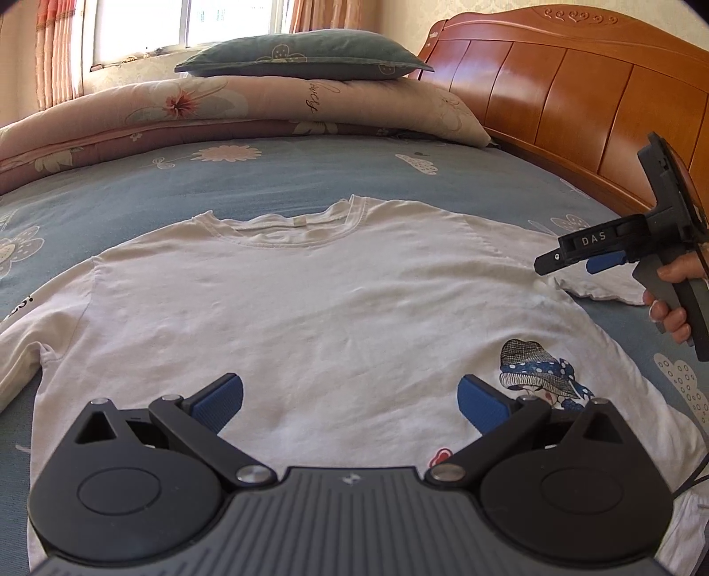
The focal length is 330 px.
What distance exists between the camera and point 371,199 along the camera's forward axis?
40.6 centimetres

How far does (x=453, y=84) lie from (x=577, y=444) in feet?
4.953

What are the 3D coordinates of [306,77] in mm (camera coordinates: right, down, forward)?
(-123, -610, 758)

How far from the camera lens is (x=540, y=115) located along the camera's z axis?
0.814 meters

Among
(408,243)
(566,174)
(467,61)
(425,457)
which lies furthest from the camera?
(467,61)

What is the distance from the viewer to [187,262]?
28.2cm

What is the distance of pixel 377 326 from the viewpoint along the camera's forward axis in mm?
241

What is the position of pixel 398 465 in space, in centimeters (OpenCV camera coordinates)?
(2.5, 8.7, 15.6)

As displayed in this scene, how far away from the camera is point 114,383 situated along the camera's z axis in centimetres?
16.5

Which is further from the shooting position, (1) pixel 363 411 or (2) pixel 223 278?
(2) pixel 223 278

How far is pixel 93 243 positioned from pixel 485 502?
0.418 m

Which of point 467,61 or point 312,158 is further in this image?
point 467,61

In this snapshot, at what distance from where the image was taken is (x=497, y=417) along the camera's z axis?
100 millimetres

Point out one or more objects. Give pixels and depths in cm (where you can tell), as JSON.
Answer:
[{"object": "polished wooden headboard", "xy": [576, 97], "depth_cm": 67.5}, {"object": "bed", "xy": [309, 177], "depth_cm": 49.3}, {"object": "pink floral quilt", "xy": [221, 106], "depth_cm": 64.4}, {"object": "sunlit window", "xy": [146, 22]}, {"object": "dark green pillow", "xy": [301, 58], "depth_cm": 72.3}]

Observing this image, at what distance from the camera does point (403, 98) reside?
801 millimetres

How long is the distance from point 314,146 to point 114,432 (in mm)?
716

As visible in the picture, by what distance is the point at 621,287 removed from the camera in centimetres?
32.6

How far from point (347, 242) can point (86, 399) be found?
0.903 feet
